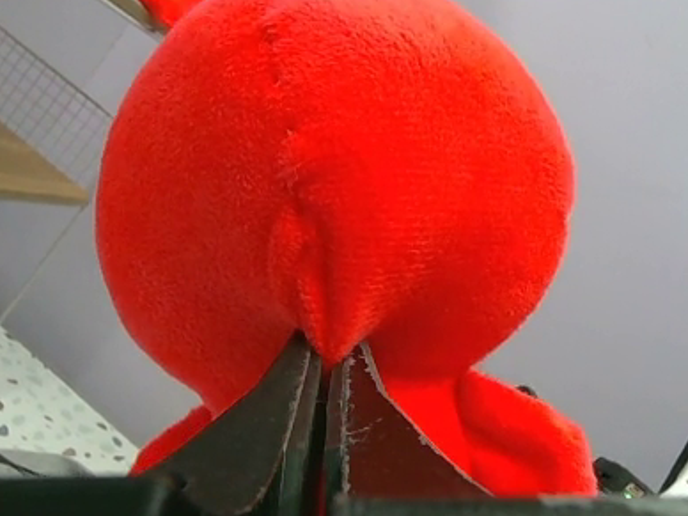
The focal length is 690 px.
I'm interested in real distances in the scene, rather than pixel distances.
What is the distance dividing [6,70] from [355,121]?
2.368 feet

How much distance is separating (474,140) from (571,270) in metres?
0.701

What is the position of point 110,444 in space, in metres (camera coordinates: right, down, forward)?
(-0.266, 0.212, 0.805)

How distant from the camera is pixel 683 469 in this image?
46.8cm

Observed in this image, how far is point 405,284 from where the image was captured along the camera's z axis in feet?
0.452

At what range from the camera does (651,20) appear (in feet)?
2.553

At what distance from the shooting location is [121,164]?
0.142 metres

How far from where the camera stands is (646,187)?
78.4 cm

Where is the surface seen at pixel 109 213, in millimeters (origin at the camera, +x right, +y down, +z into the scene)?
(-48, -9, 144)

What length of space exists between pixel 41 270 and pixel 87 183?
0.430 feet

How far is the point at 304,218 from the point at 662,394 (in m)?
0.770

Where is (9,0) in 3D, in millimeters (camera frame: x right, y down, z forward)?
(-331, -255, 682)

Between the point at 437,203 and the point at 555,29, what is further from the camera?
the point at 555,29

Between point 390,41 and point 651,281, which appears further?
point 651,281

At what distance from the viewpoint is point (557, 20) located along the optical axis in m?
0.795

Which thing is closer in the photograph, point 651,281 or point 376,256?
point 376,256

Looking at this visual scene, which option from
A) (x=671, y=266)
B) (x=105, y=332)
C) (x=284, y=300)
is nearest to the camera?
(x=284, y=300)

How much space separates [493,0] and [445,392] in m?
0.749

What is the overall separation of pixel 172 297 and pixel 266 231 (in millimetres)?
25

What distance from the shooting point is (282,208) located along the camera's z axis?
0.435 ft

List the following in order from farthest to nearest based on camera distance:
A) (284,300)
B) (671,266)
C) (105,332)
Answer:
1. (105,332)
2. (671,266)
3. (284,300)

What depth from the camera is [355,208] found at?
0.435 feet

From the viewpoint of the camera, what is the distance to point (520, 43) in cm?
80.2
